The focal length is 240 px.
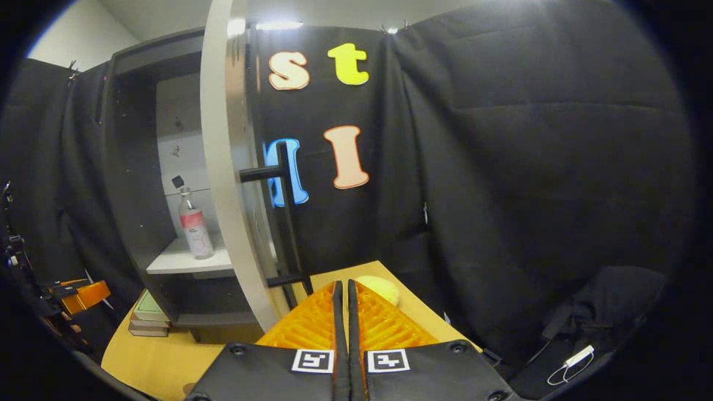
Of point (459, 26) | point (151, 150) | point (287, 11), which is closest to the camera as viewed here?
point (151, 150)

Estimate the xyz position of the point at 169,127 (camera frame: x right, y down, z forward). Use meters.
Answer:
(-0.504, -0.215, 0.458)

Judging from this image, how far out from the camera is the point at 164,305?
36.8 centimetres

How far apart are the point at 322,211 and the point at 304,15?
1179 millimetres

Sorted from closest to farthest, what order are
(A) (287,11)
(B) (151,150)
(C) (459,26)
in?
(B) (151,150) → (C) (459,26) → (A) (287,11)

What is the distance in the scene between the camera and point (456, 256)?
96.4cm

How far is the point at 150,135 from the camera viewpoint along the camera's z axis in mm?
418

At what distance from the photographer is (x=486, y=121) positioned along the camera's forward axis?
752 millimetres

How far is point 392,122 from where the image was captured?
1077mm

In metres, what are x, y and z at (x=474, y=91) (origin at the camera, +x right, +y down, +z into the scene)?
(0.474, -0.472, 0.750)

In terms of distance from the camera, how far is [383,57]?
1041 mm

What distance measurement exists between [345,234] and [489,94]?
0.932 metres

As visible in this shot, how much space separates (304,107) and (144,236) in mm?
832

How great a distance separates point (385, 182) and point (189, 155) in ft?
2.843

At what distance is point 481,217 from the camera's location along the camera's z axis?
33.57 inches

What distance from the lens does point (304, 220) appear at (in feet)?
3.283

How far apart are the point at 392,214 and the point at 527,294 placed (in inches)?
30.72

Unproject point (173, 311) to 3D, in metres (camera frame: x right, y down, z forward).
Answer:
(-0.453, 0.334, 0.398)

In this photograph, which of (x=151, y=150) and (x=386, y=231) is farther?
(x=386, y=231)

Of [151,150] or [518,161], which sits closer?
[151,150]

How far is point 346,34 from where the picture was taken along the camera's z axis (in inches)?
37.64

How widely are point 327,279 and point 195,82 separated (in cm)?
96.6

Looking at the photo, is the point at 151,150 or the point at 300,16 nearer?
the point at 151,150
